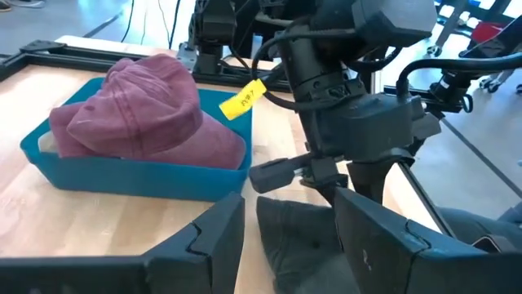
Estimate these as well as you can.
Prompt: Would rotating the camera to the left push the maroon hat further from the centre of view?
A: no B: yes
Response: A: no

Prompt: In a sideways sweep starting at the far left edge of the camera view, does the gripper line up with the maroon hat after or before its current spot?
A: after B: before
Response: B: before

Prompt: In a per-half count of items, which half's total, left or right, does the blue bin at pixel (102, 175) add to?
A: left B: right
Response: A: left

